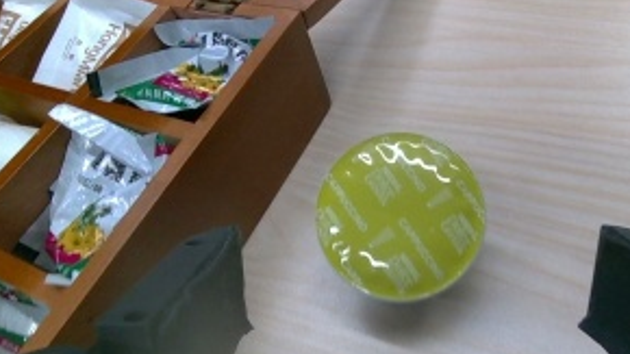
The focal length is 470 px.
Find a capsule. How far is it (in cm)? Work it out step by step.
Location: (400, 218)
Endpoints: (316, 217), (483, 217)
Apparent size = 483 - 316 = 167 px
Real size ~ 5.3 cm
Distance = focal length * real size / apparent size = 470 * 5.3 / 167 = 14.9 cm
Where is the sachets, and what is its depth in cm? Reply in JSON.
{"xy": [96, 194], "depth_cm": 17.1}
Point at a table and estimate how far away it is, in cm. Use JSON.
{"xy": [620, 94], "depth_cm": 20.1}
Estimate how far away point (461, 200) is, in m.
0.15
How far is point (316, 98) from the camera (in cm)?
21.3
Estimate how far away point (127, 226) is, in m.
0.14
